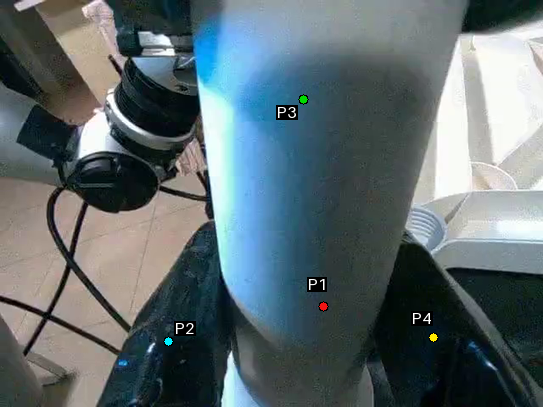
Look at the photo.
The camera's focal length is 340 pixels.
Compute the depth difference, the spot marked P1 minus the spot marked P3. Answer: About 2.1 cm further away.
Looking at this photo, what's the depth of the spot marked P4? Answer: 6.5 cm, roughly.
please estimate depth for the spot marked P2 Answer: Maybe 5.8 cm.
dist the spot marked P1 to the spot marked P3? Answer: About 4.1 cm.
